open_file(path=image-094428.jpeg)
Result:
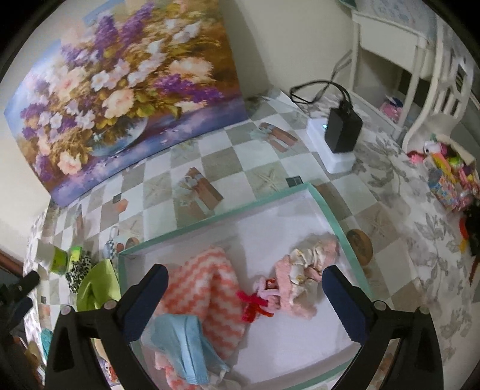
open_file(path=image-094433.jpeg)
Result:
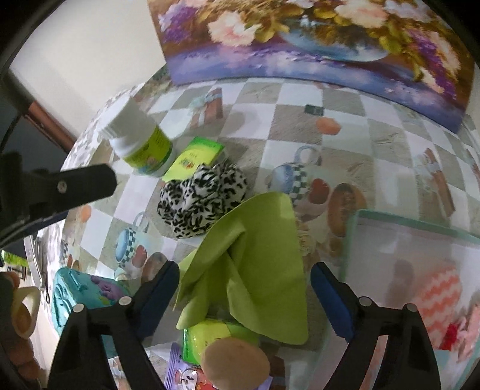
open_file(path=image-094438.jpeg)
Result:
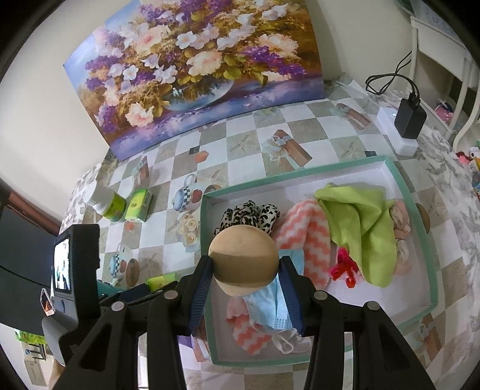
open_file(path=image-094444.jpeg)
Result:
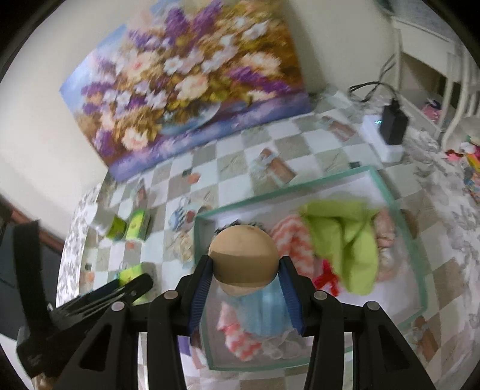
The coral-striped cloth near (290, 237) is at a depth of 22.2cm.
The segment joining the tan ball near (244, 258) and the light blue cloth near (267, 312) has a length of 10.5cm.
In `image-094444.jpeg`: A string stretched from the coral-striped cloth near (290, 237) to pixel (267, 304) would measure 8.7cm.
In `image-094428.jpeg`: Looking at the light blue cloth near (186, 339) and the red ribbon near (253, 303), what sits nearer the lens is the light blue cloth.
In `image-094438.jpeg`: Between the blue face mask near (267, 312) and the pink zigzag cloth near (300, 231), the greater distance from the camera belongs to the pink zigzag cloth.
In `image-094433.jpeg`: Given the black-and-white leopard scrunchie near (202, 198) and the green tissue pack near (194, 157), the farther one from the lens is the green tissue pack.
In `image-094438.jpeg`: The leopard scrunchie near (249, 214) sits 21.6cm from the camera.
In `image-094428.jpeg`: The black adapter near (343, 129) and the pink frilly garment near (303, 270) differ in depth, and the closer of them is the pink frilly garment.
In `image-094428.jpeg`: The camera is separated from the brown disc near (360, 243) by 21.3cm.
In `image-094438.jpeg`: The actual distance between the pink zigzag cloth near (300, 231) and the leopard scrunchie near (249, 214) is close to 6.2cm.
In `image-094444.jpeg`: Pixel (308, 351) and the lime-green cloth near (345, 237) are 15.4cm apart.
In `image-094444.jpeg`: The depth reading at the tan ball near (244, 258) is 11.3cm.
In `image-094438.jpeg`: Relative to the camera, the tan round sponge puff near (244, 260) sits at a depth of 11.4cm.
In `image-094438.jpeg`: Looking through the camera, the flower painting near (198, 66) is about 29.0cm away.
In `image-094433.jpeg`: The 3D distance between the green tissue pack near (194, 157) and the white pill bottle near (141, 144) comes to 6.0cm.
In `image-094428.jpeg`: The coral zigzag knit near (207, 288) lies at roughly 18.6cm from the camera.
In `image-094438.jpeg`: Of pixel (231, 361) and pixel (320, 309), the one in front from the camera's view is pixel (320, 309).
